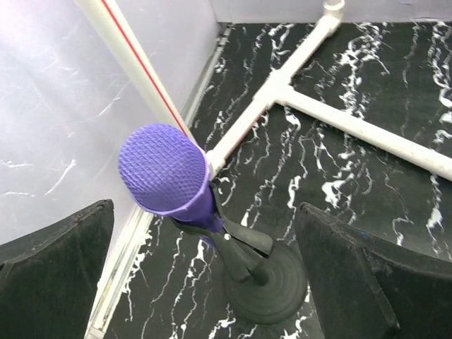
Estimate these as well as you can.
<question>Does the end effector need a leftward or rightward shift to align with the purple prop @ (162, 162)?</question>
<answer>Left</answer>
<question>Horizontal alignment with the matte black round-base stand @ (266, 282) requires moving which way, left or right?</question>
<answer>Right</answer>
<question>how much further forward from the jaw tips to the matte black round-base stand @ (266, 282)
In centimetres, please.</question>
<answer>5.8 cm</answer>
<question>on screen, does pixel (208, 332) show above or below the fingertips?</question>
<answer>Below</answer>
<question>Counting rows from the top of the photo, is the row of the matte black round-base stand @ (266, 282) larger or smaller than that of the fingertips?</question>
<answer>Larger</answer>
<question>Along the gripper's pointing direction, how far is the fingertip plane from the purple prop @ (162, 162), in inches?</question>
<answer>0.8 in</answer>
